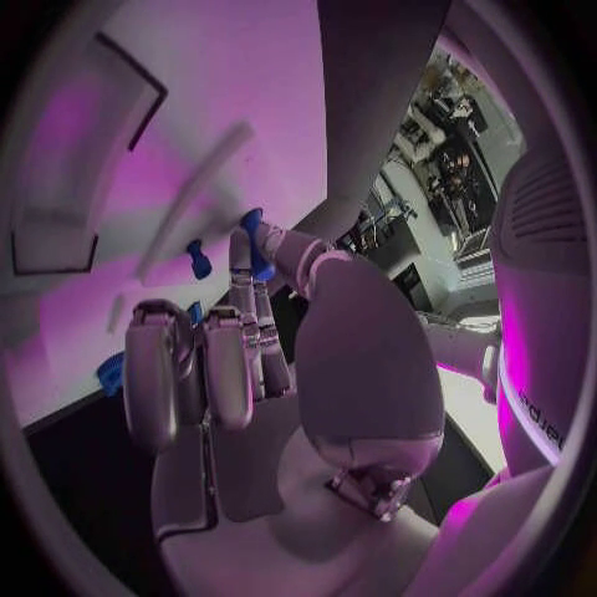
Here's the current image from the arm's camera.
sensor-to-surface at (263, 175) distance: 107 millimetres.
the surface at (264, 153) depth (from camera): 92 millimetres.
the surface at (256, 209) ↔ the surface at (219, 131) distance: 67 millimetres.
